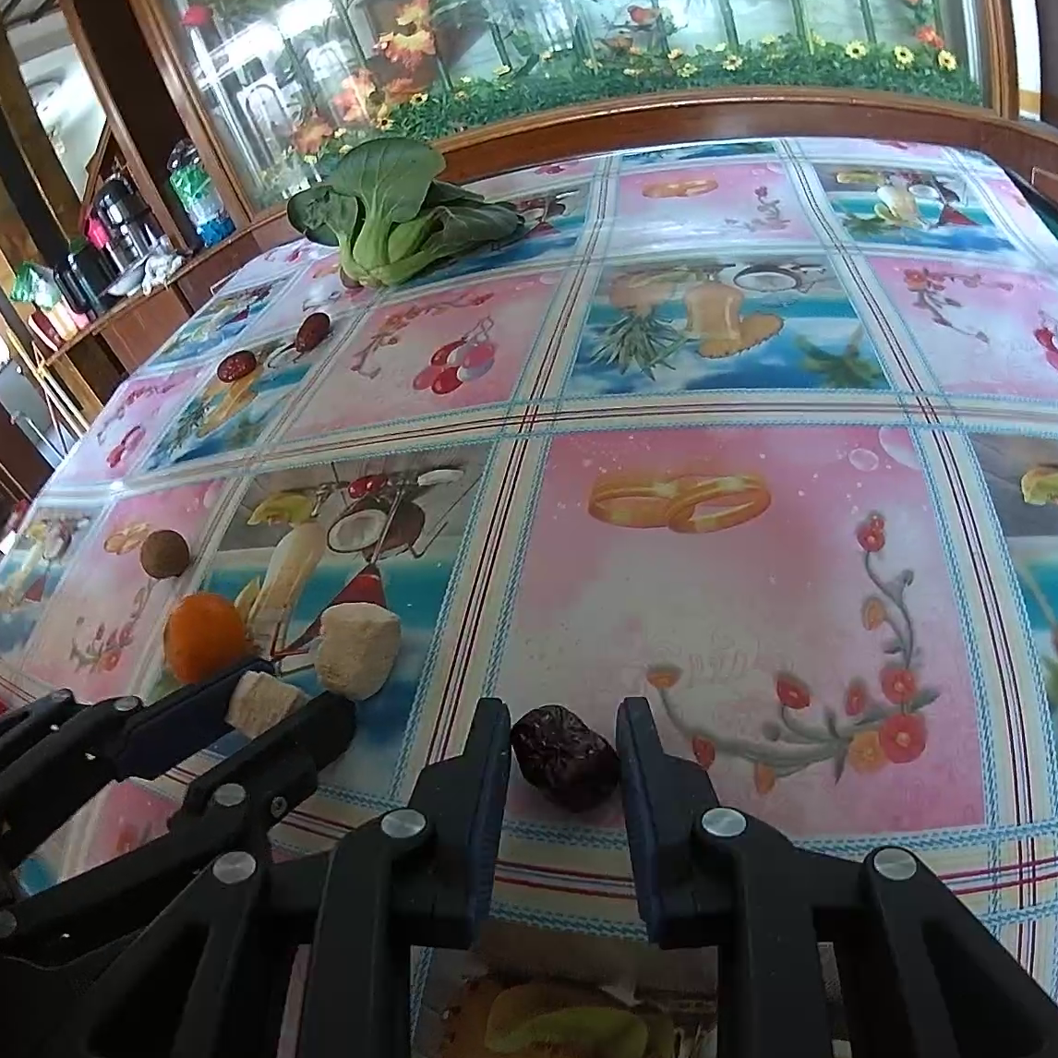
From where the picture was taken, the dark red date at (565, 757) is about 114 mm away.
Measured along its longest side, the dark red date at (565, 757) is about 26 mm.
